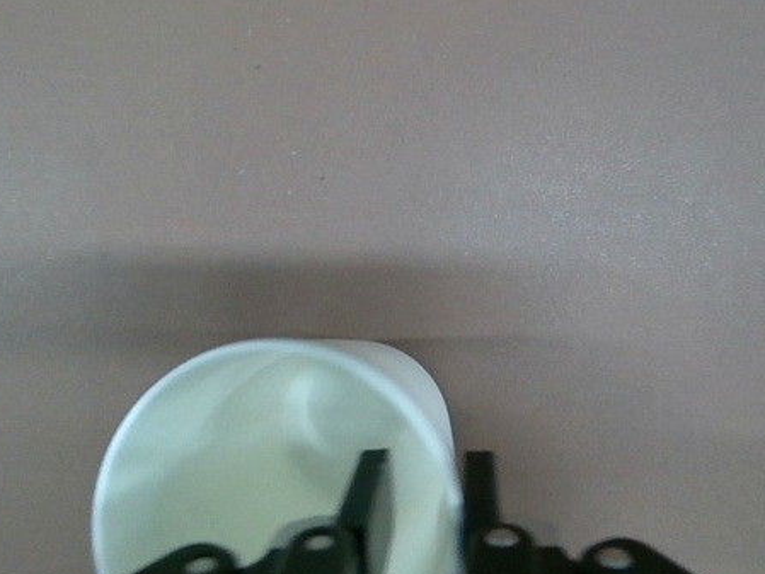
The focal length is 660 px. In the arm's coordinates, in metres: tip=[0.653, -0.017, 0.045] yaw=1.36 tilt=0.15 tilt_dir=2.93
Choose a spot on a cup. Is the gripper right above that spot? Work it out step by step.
Cup: at (239, 447)
Going straight down, the gripper lands at: (432, 445)
Offset right in the picture ≈ -0.051 m
Offset up in the picture ≈ 0.006 m
Picture right, in the arm's axes = (cos(yaw), sin(yaw)) = (cos(1.36), sin(1.36)) = (0.209, 0.978)
Picture up, in the arm's axes = (-sin(yaw), cos(yaw)) = (-0.978, 0.209)
Move = offset right × picture right + offset up × picture up = -0.051 × (0.209, 0.978) + 0.006 × (-0.978, 0.209) = (-0.017, -0.049) m
Goal = tip + move = (0.653, -0.017) + (-0.017, -0.049) = (0.636, -0.066) m
Length of the move = √((-0.017)² + (-0.049)²) = 0.052 m
Lined up (within 0.02 m)? 0.052 ≥ 0.02, so no
